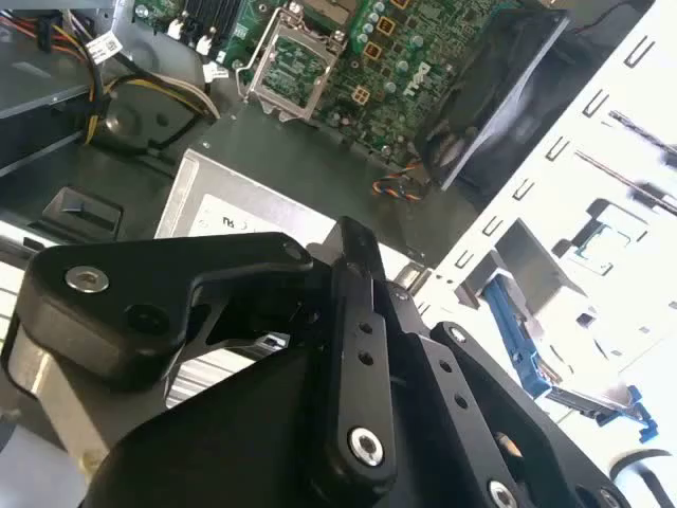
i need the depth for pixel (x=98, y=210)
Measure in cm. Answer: approximately 22.4 cm
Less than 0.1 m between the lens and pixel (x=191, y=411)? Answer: yes
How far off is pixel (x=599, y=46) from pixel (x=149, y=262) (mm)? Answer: approximately 204 mm
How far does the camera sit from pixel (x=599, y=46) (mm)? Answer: approximately 181 mm
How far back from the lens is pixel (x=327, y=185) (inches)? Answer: approximately 10.1 in
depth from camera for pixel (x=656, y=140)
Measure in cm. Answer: approximately 34.3 cm
